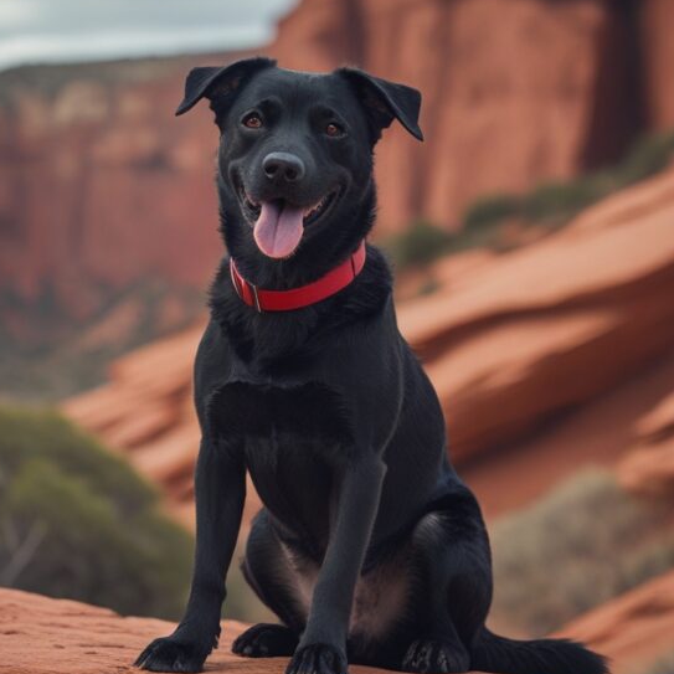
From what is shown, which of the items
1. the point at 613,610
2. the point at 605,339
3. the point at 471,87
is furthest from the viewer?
the point at 471,87

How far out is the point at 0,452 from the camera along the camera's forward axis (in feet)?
54.1

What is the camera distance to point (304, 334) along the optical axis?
447 centimetres

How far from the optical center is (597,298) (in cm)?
1850

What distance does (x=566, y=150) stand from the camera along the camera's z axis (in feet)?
112

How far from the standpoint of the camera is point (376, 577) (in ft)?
16.4

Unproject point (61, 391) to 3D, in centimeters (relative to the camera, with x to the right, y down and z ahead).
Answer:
(-1137, 225, 5484)

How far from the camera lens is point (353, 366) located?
4.43m

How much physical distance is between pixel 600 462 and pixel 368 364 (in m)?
14.4

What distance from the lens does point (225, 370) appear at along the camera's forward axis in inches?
178

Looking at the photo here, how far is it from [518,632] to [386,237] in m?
21.5

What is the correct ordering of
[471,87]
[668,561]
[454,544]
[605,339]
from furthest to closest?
1. [471,87]
2. [605,339]
3. [668,561]
4. [454,544]

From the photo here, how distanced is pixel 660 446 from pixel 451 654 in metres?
11.6

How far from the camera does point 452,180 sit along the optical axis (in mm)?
37034

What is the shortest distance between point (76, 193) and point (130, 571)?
4993 cm

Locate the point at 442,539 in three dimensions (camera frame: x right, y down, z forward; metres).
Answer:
(0.39, 0.74, 4.92)

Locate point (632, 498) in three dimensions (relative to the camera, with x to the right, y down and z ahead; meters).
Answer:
(3.54, 1.93, 16.09)

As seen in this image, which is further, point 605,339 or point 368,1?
point 368,1

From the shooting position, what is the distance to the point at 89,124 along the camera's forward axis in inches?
2524

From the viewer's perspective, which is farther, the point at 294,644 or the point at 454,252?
the point at 454,252

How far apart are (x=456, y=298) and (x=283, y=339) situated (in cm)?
1656

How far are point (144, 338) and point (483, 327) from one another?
39858 millimetres

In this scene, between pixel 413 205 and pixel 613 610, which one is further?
pixel 413 205
